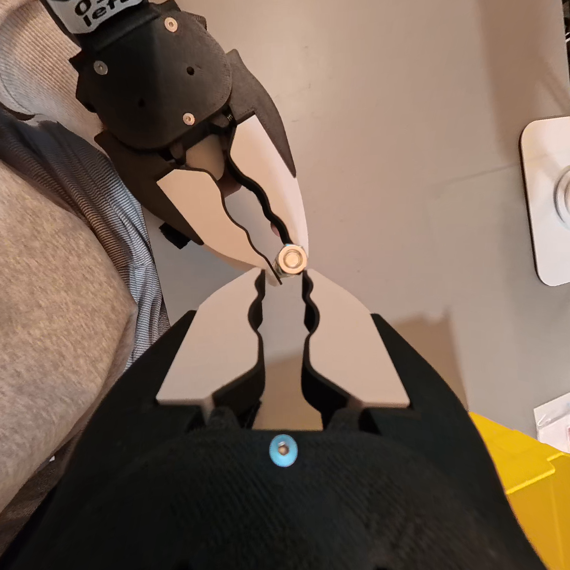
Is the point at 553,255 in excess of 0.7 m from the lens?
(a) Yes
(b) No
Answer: (b) No
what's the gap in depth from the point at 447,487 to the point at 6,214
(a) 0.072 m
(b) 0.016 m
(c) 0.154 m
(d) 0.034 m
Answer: (c) 0.154 m
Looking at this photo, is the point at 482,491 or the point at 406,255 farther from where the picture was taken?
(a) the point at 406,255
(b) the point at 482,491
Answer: (a) the point at 406,255
